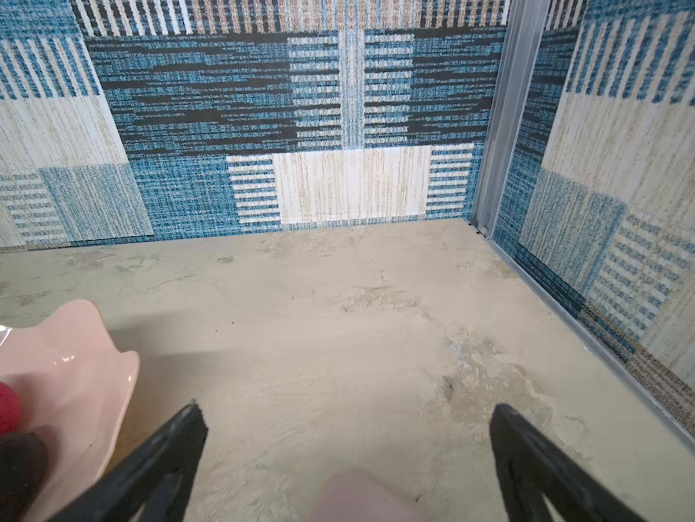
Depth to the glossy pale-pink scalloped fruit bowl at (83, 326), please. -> 22.5 centimetres
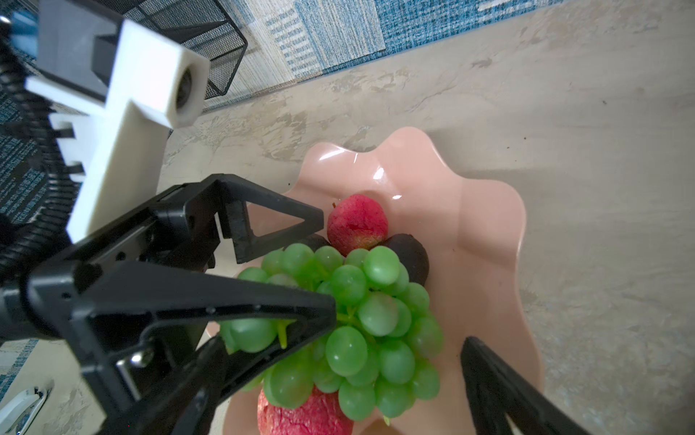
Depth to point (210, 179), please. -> 17.2 centimetres
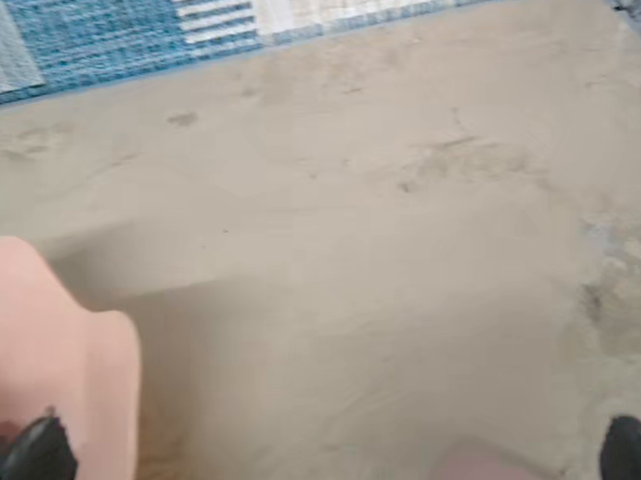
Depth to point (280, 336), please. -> 30.4 centimetres
